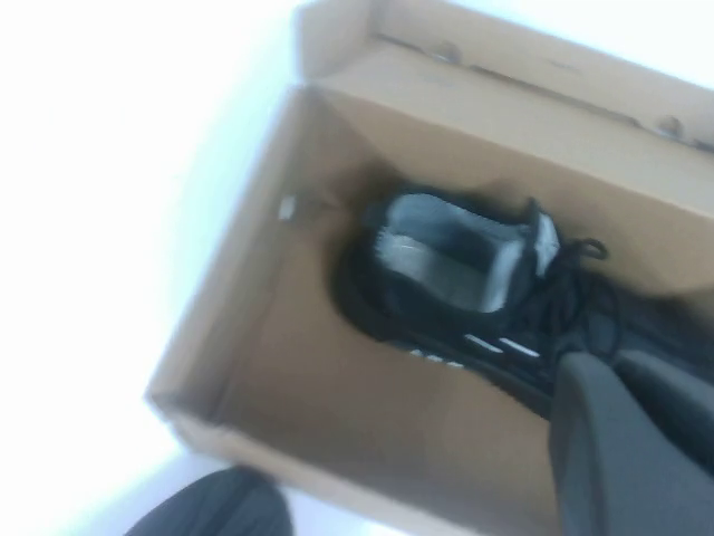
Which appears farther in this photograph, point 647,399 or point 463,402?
point 463,402

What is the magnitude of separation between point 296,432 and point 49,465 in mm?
158

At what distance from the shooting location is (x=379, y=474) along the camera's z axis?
419 millimetres

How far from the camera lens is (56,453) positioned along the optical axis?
43.5 centimetres

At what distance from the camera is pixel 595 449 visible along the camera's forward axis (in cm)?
9.1

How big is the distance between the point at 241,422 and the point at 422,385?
12.0 centimetres

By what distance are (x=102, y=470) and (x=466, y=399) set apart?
0.237m

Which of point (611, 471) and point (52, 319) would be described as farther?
point (52, 319)

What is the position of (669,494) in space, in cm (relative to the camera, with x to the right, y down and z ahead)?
(3.6, 2.5, 7.6)

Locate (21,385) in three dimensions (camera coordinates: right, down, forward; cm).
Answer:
(-21.7, 7.3, 45.1)

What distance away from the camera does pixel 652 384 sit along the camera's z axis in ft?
0.339

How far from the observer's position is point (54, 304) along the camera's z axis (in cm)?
47.6

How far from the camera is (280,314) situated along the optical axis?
18.02 inches

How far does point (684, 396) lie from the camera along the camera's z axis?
0.323ft

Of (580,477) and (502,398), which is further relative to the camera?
(502,398)

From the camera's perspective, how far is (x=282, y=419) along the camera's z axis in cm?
42.9

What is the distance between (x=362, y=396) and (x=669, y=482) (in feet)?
1.204
